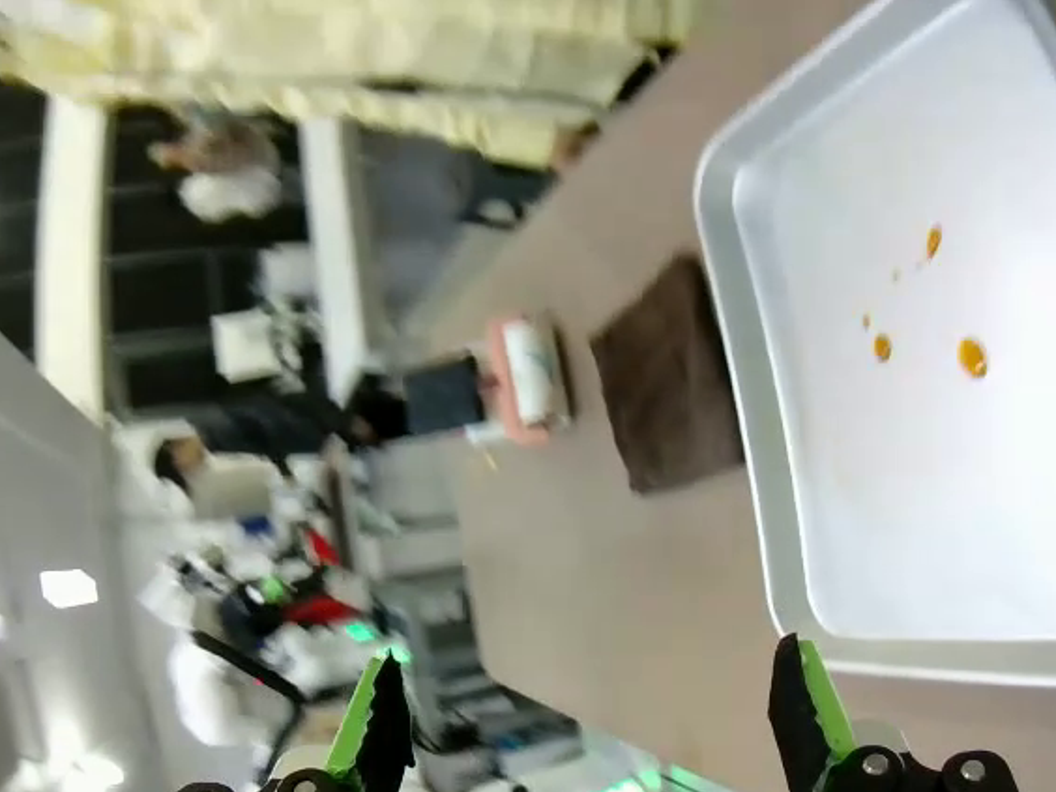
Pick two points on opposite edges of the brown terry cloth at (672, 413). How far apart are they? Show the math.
Actual size: about 16.1 cm
Endpoints: (644, 292), (688, 482)
Size in pixels = sqrt((688 - 644)^2 + (482 - 292)^2) = 195 px
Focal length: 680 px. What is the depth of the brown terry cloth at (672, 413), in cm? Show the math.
Depth = focal length * actual size / size in pixels = 680 * 16.1 / 195 = 56.1 cm
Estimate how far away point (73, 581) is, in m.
4.13
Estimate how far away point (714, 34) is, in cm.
40.9
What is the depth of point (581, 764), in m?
0.92
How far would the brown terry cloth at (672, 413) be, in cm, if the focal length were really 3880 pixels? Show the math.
Depth = focal length * actual size / size in pixels = 3880 * 16.1 / 195 = 320.3 cm
